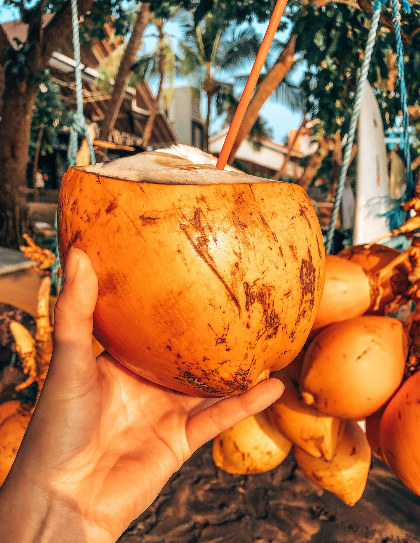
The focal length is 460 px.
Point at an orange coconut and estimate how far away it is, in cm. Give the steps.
Position in the image: (195, 268)
Opposite edges: (62, 183), (305, 337)
Apparent span = √((305 − 62)² + (337 − 183)²) = 288 px
Actual span ≈ 17.0 cm
Depth = focal length × actual span ÷ apparent span = 460 × 17.0 ÷ 288 = 27.2 cm
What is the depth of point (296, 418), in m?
0.37
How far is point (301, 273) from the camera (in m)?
0.28
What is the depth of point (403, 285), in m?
0.36
